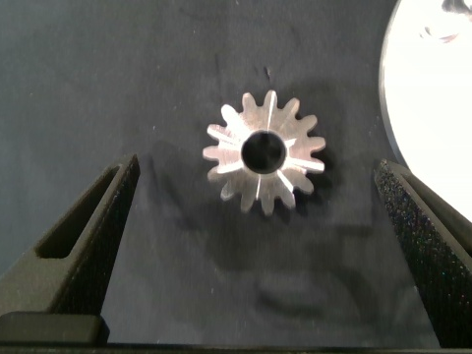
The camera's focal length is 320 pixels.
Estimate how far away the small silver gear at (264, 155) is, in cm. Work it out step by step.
Actual size ~ 4.1 cm
Edges: (246, 93), (277, 197)
Size in pixels = sqrt((277 - 246)**2 + (197 - 93)**2) = 109 px
Depth = focal length * actual size / size in pixels = 320 * 4.1 / 109 = 12.0 cm
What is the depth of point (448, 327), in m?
0.082
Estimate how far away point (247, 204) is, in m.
0.122
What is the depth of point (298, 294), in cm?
14.2
